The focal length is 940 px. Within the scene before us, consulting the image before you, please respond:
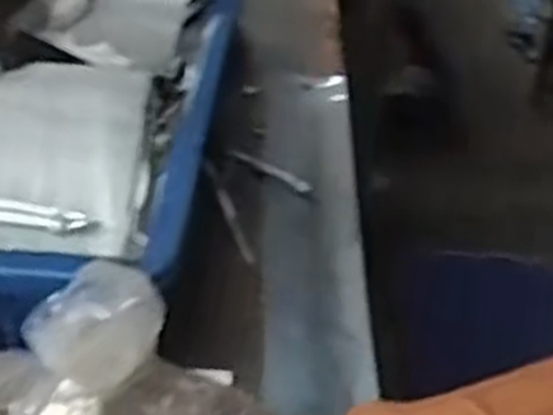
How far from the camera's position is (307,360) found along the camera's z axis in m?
0.45

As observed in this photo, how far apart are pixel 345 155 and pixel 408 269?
76.5cm

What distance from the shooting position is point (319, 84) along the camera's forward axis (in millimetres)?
635

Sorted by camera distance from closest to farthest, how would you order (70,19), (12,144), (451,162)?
(12,144) → (70,19) → (451,162)

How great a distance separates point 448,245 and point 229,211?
847 millimetres

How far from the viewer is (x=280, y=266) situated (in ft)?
1.63

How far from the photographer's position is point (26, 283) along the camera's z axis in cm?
38.2

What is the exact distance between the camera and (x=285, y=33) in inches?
28.49

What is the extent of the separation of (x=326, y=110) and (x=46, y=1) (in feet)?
0.64

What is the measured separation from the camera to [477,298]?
129.9cm

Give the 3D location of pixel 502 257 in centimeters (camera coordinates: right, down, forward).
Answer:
(32.1, 7.1, 131.2)

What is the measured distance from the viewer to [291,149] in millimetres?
587

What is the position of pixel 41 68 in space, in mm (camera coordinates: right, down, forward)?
(-111, -66, 450)

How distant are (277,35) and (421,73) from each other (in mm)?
1215

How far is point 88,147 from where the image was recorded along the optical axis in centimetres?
41.9

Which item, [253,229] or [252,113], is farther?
[252,113]

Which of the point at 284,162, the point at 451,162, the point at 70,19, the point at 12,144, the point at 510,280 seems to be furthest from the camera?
the point at 451,162

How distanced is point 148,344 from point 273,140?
28.2 centimetres

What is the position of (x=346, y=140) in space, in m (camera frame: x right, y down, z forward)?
(0.045, -0.042, 0.592)

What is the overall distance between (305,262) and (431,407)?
0.18 m

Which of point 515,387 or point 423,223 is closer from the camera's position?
point 515,387

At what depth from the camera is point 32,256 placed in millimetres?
386

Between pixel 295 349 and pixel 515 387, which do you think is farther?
pixel 295 349
